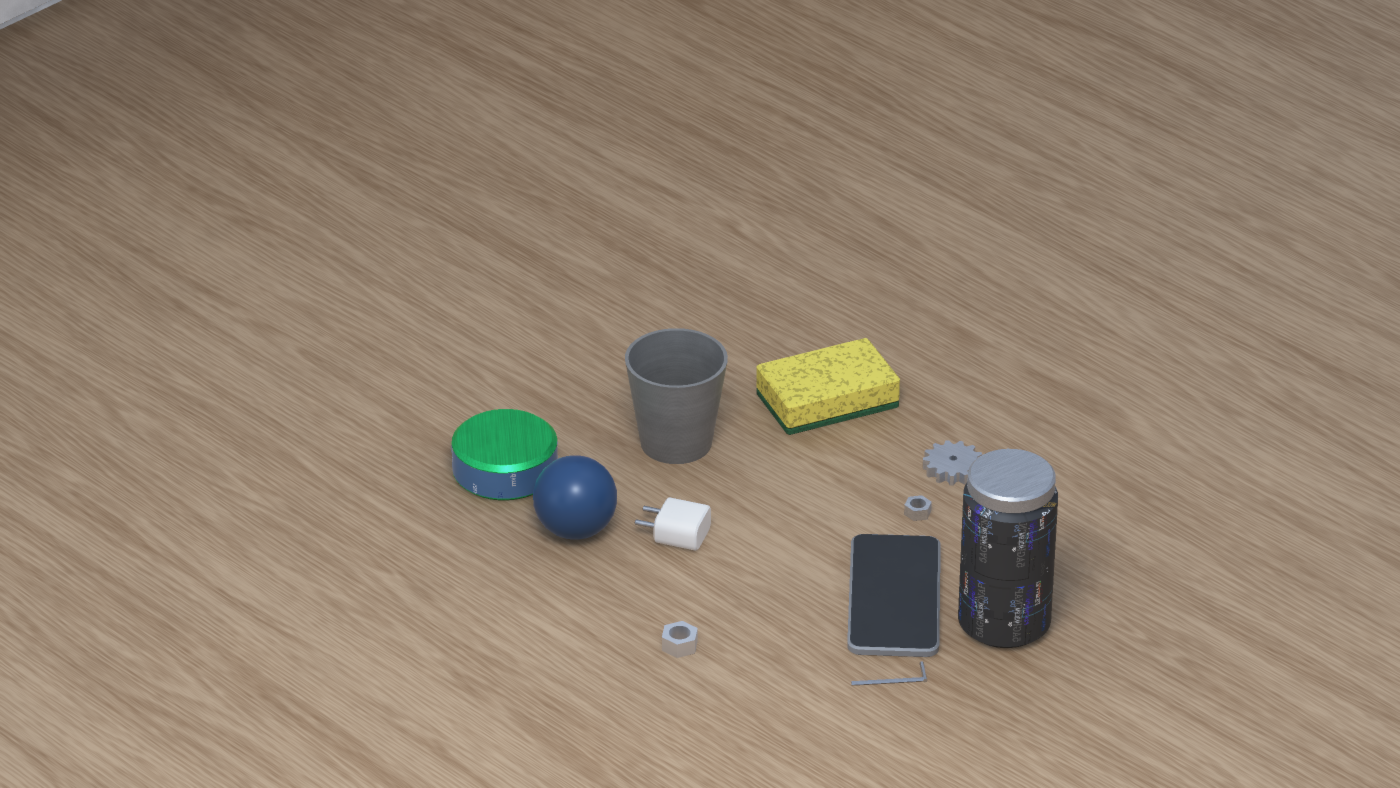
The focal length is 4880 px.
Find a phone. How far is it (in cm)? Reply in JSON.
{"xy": [894, 595], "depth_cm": 379.4}
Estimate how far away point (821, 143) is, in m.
4.336
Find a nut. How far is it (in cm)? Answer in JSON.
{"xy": [917, 508], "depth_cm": 388.2}
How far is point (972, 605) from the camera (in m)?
3.738
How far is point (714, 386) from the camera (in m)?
3.906
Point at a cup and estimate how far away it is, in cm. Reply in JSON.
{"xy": [676, 392], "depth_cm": 389.1}
